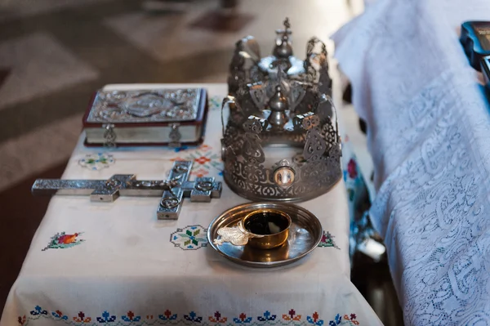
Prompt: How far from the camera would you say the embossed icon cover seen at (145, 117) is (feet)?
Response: 5.7

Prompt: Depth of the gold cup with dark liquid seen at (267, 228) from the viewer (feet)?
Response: 4.8

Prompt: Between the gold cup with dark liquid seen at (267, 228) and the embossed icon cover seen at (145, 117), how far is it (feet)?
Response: 1.3

